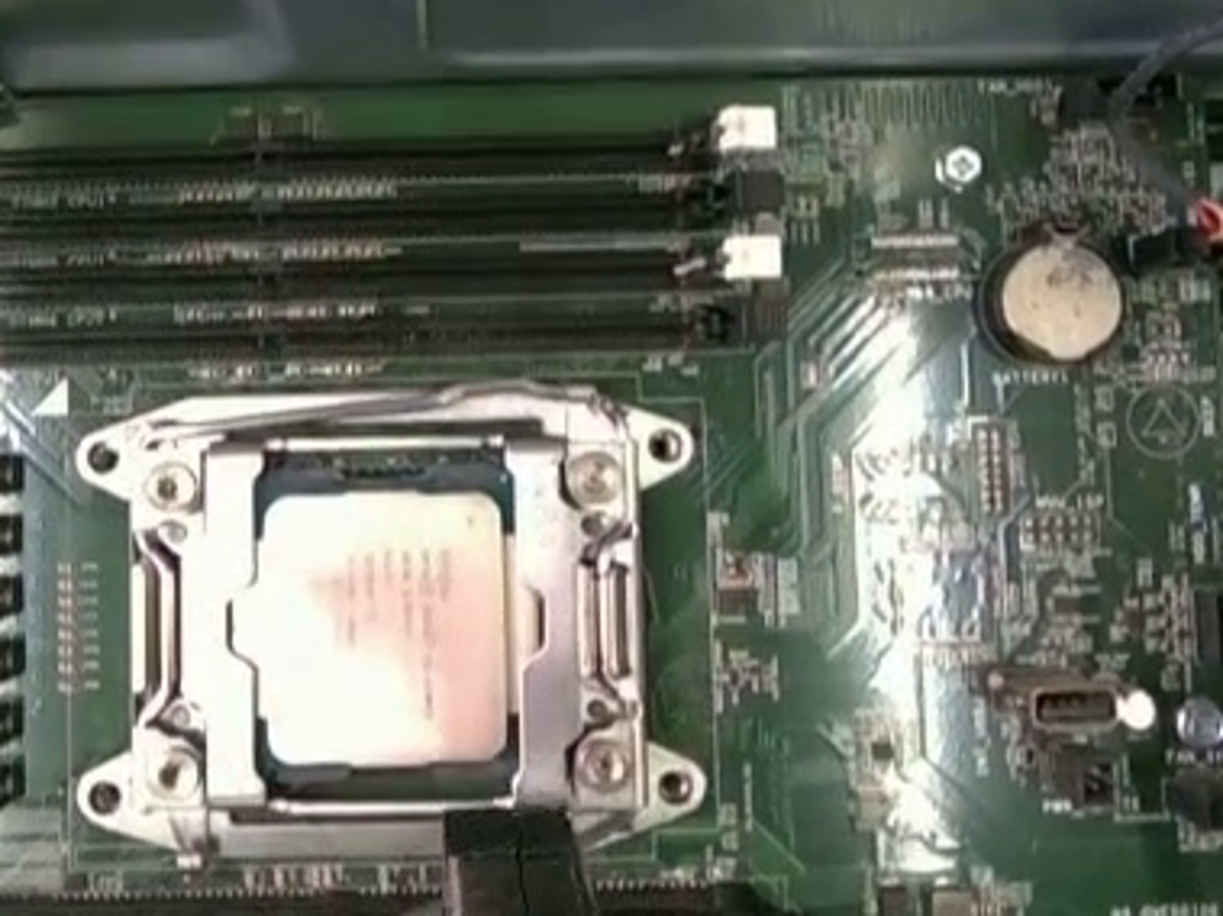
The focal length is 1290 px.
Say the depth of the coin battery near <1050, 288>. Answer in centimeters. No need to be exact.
~21cm
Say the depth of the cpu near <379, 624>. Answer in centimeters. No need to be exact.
~20cm
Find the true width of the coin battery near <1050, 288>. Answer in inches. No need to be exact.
~1in
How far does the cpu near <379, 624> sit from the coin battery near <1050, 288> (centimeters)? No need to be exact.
~12cm
